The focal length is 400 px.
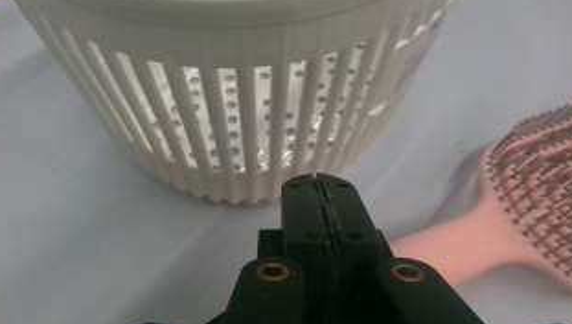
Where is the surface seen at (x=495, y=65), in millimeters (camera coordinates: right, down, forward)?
(112, -51, 216)

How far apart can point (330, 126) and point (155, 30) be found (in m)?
0.061

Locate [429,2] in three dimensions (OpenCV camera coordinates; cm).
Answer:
(3.7, -4.2, 10.7)

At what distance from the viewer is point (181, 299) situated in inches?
5.65

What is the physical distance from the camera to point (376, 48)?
104mm

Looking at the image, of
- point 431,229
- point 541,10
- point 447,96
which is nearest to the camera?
point 431,229

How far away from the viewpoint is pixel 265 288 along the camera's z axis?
0.065 metres

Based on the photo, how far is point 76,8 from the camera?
85 mm

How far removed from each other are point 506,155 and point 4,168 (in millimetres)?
215

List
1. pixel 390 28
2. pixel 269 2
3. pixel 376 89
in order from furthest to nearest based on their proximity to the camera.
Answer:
1. pixel 376 89
2. pixel 390 28
3. pixel 269 2

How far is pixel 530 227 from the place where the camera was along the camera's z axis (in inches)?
5.97

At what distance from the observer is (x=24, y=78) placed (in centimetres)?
19.5

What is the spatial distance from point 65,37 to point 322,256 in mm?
82

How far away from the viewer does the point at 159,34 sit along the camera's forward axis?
0.274 ft

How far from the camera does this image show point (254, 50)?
0.285 feet

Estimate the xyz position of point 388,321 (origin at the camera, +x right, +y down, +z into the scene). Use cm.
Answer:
(1.7, 2.6, 6.4)

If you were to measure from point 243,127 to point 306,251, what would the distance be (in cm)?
4.7

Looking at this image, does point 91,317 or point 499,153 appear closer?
point 91,317

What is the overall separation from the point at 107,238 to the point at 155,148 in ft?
0.161

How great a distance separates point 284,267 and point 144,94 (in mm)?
69

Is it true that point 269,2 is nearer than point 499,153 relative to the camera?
Yes

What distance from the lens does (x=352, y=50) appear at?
0.320ft
